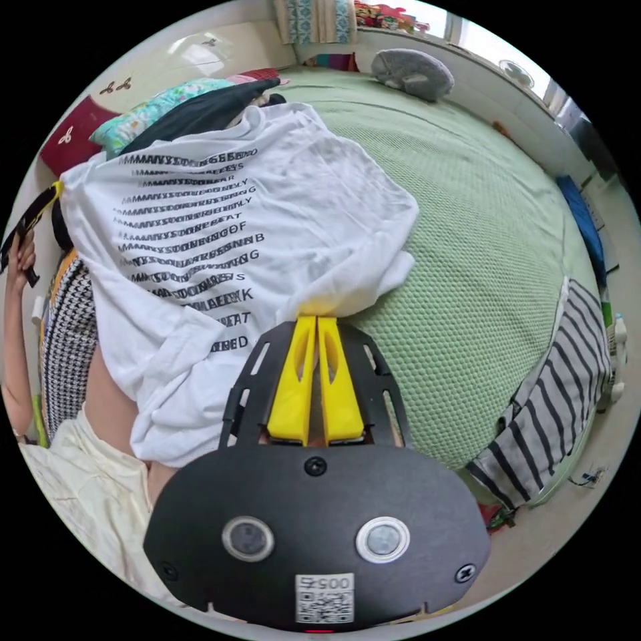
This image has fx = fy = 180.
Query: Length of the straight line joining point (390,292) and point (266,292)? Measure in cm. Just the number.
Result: 12.3
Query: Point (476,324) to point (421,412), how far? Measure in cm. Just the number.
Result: 10.8
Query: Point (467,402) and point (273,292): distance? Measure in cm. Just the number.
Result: 22.7
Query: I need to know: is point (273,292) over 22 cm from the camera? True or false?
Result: false
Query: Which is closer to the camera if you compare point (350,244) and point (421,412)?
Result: point (421,412)
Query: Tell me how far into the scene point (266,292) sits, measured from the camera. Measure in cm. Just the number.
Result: 17.8
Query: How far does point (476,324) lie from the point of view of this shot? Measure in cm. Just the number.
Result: 15.7
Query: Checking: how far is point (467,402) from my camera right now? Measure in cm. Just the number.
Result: 14.3
